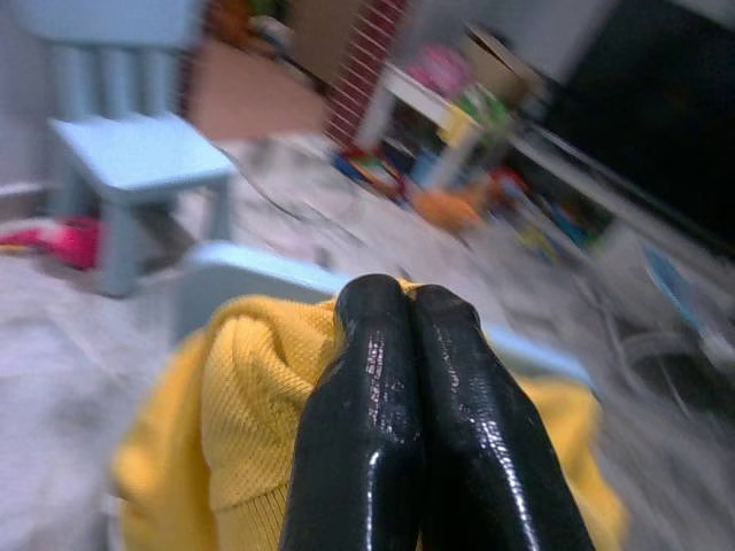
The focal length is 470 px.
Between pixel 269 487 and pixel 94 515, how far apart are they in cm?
91.0

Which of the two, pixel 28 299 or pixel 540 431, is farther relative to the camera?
pixel 28 299

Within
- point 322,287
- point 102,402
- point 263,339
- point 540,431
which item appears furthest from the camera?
point 102,402

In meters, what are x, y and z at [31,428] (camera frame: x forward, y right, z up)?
(0.820, -0.592, -0.273)

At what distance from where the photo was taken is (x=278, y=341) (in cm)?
9.8

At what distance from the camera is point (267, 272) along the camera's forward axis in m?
0.343

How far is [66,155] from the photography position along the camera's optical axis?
953mm

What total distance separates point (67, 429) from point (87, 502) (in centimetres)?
13.1

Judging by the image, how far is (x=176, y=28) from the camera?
100.7 cm

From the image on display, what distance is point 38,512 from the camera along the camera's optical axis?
77.6 centimetres

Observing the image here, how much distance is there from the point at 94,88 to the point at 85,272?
1.301 ft

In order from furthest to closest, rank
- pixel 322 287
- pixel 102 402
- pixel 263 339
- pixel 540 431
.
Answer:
1. pixel 102 402
2. pixel 322 287
3. pixel 263 339
4. pixel 540 431

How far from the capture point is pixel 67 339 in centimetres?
92.3

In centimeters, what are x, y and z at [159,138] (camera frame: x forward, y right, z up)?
(102.7, -46.1, 29.9)

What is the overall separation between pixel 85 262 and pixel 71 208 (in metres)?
0.127

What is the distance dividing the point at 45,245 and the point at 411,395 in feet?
3.942

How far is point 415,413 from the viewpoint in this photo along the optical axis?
0.061 metres

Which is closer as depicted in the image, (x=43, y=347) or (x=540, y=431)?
(x=540, y=431)

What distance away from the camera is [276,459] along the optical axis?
9.0 cm

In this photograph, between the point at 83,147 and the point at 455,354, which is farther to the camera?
the point at 83,147

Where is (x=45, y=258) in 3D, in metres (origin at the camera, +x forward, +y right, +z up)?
(1.034, -0.716, 0.033)

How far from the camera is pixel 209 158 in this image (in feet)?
3.393

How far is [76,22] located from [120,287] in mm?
523
